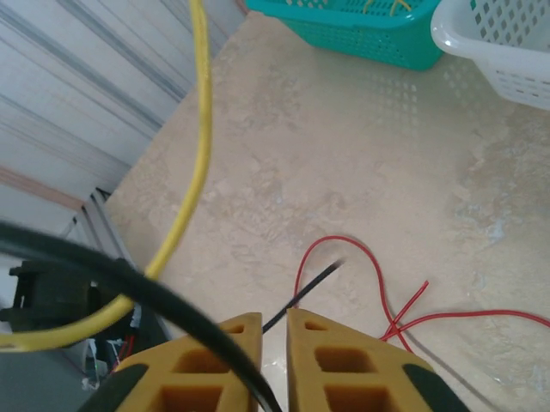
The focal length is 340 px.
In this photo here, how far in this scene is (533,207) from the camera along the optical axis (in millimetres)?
265

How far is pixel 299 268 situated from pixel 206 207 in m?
0.182

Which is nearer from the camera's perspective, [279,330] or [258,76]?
[279,330]

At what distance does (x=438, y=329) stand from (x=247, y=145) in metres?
0.324

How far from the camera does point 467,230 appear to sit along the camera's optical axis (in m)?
0.284

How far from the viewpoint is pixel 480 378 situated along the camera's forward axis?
242 millimetres

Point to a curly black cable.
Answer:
[129,275]

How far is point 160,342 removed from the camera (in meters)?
0.417

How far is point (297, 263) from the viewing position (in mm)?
360

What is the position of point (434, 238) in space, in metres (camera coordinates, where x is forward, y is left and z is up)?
(0.296, -0.142, -0.030)

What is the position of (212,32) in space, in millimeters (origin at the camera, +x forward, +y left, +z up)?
(663, 119, 339)

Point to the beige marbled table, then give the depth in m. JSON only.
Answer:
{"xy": [361, 146], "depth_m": 0.374}

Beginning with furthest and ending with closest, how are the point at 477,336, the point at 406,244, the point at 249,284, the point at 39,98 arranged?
the point at 39,98 > the point at 249,284 > the point at 406,244 > the point at 477,336

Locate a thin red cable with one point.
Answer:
(369, 257)

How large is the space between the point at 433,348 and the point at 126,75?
0.628 metres

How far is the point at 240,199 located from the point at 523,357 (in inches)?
12.70

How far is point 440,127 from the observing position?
1.090 ft

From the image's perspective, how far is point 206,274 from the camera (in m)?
0.425

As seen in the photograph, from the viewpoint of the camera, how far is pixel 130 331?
17.23 inches

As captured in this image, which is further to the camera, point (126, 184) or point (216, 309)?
point (126, 184)
